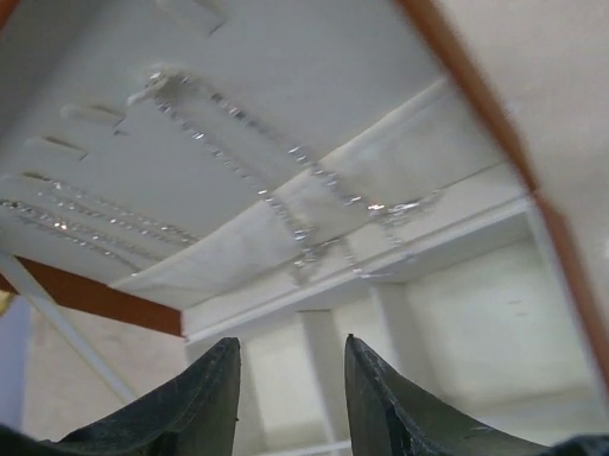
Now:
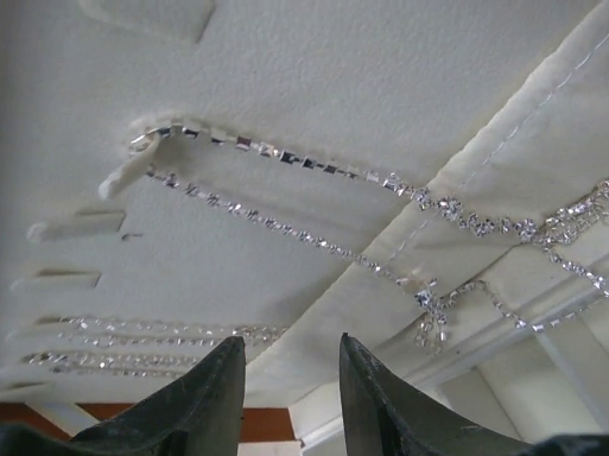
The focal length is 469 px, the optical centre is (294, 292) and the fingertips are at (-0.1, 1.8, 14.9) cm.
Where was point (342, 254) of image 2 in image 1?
[256, 190]
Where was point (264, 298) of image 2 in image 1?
[193, 208]
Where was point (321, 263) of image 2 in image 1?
[241, 191]
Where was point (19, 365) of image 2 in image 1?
out of view
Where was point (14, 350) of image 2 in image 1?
out of view
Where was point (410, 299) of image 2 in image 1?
[292, 236]
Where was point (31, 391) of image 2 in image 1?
out of view
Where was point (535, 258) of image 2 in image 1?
[379, 231]
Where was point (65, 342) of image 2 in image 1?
[36, 197]
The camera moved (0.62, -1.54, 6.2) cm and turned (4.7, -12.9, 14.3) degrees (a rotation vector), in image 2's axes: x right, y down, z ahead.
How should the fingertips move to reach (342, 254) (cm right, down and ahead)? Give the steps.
Same point in image 1: (256, 190)
Lens distortion: small
With the camera's turn undone = (256, 190) rotated by (-4.7, 12.9, -14.3) degrees = (342, 229)
Shift in y = 229 - 254 = -25 px
Pixels from centre = 229 - 292 = -63 px
Depth = (focal length × move down - pixels from centre × move ahead) / shift = (469 × (-1.54) - (-63) × 6.2) / (-25) = (-722.26 - (-390.6)) / (-25) = -331.66 / (-25) = 13.3 cm
Right of the camera = (x - centre x) × depth / focal length = (342 - 294) × 13.3 / 469 = 1.4 cm
Down from the camera = (y - centre y) × depth / focal length = (254 - 292) × 13.3 / 469 = -1.1 cm
From the fingertips = (right, down, depth) - fingertips = (1.4, -1.1, 13.3) - (-0.1, 1.8, 14.9) = (1.5, -2.9, -1.6) cm
Between the fingers? no
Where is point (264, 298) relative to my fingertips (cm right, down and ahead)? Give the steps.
Same point in image 1: (193, 208)
Lens distortion: small
With the camera's turn undone = (193, 208) rotated by (-4.7, 12.9, -14.3) degrees = (287, 262)
Shift in y = 262 - 298 = -36 px
Pixels from centre = 262 - 292 = -30 px
Depth = (focal length × move down - pixels from centre × move ahead) / shift = (469 × (-1.54) - (-30) × 6.2) / (-36) = (-722.26 - (-186)) / (-36) = -536.26 / (-36) = 14.9 cm
Right of the camera = (x - centre x) × depth / focal length = (264 - 294) × 14.9 / 469 = -1.0 cm
Down from the camera = (y - centre y) × depth / focal length = (298 - 292) × 14.9 / 469 = 0.2 cm
From the fingertips = (right, down, depth) - fingertips = (-1.0, 0.2, 14.9) - (-0.1, 1.8, 14.9) = (-0.9, -1.6, 0.0) cm
Between the fingers? maybe
